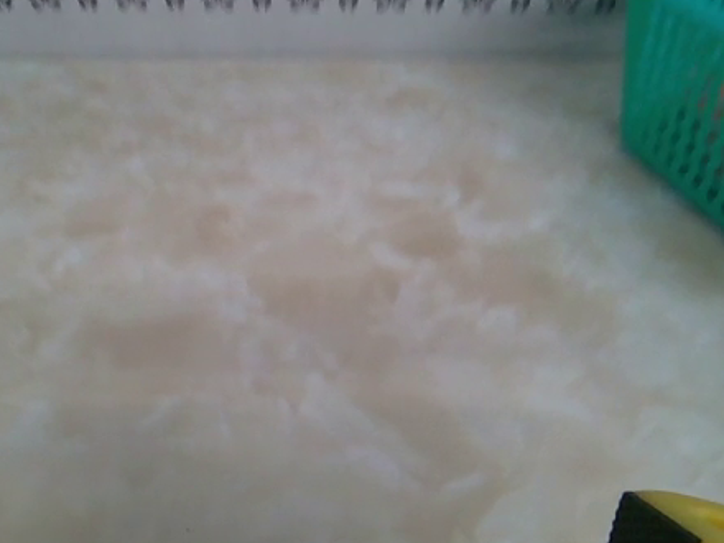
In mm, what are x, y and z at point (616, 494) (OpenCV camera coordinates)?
(90, 80, 240)

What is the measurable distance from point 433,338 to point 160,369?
118 millimetres

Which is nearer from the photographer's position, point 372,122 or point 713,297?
point 713,297

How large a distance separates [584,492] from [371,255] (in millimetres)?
142

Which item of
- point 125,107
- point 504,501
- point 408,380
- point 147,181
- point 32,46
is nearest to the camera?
point 504,501

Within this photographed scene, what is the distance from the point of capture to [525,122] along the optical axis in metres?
0.43

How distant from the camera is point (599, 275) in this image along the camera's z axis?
0.33 metres

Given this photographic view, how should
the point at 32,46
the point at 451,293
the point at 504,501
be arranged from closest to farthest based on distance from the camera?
the point at 504,501 → the point at 451,293 → the point at 32,46

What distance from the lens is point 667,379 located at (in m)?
0.28

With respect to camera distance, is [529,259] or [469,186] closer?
[529,259]

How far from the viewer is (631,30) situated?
352 millimetres

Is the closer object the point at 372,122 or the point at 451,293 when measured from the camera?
the point at 451,293

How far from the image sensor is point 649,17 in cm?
33.5

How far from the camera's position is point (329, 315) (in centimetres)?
29.2

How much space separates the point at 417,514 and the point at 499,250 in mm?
150

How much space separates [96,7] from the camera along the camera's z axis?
0.43 metres

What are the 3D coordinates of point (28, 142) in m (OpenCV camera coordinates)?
(-0.203, -0.079, 0.376)

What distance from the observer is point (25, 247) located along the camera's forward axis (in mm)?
308

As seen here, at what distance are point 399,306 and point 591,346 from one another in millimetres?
84

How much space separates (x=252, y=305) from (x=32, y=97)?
0.25 meters

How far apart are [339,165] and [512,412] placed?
179mm

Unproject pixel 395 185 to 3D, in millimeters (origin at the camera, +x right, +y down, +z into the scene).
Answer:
(18, -48, 367)

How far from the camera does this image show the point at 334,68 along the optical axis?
1.529ft
